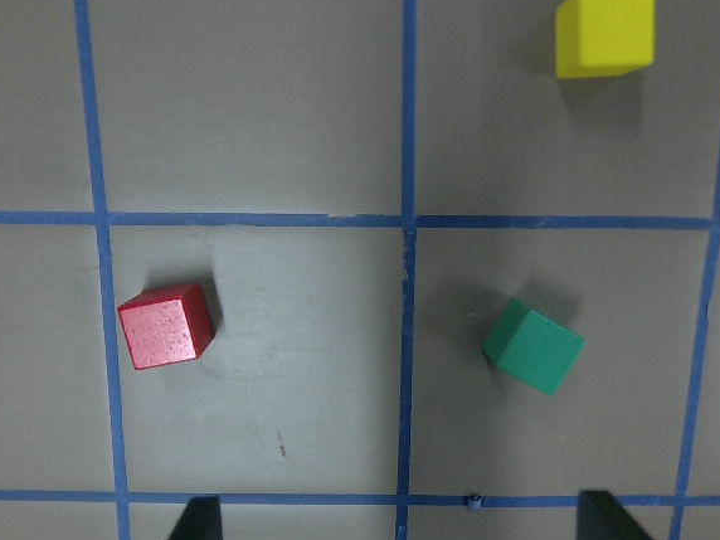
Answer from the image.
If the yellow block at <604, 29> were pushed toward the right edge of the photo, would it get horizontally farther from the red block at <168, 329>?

Yes

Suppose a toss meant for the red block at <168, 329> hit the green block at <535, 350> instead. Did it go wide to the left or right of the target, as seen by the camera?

Right

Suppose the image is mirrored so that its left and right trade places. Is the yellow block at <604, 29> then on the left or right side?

Left

